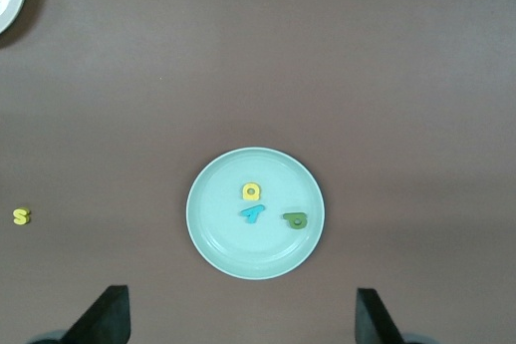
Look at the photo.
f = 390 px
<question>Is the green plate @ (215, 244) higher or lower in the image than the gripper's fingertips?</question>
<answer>higher</answer>
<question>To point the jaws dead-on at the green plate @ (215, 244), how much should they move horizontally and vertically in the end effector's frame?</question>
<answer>left 6.9 cm, down 12.1 cm</answer>
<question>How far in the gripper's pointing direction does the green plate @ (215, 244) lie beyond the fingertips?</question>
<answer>about 40.4 cm</answer>
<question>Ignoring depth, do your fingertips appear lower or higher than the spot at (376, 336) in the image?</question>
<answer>higher</answer>
